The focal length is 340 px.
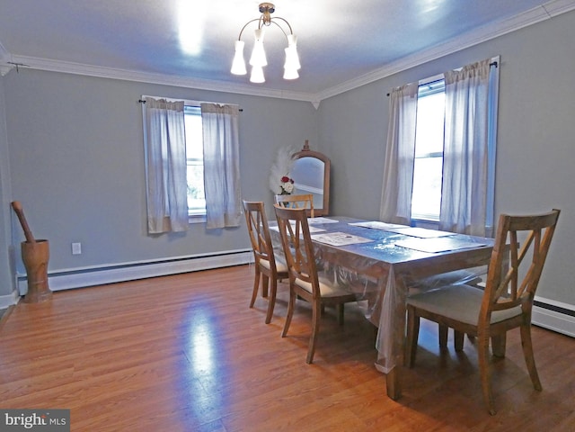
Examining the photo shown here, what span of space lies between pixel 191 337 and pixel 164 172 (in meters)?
2.18

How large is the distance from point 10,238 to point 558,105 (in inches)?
188

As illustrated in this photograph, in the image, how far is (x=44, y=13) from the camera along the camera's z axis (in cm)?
248

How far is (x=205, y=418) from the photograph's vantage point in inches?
64.9

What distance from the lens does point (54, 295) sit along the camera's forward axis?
3490 mm

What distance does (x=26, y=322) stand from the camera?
110 inches

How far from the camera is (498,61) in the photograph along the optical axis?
280 centimetres

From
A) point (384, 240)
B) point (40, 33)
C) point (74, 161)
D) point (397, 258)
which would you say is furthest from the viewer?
point (74, 161)

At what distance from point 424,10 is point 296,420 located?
9.18 feet

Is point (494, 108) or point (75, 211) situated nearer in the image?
point (494, 108)

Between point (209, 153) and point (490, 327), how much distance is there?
349cm

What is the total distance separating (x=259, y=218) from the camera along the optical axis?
107 inches

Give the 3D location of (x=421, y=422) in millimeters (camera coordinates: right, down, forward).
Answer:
(631, 969, 1613)

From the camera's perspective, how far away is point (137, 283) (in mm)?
3900

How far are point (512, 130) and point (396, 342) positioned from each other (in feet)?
6.81

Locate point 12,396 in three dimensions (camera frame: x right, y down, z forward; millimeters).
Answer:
(-1456, 952, 1815)

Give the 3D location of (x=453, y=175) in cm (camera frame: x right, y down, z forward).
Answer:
(151, -36, 312)

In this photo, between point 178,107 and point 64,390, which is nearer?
point 64,390

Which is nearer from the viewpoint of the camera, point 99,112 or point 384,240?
point 384,240

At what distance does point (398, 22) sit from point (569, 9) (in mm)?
1123

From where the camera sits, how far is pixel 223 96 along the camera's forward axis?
173 inches

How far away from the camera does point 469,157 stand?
2982mm

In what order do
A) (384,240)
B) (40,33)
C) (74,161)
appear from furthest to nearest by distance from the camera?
(74,161)
(40,33)
(384,240)
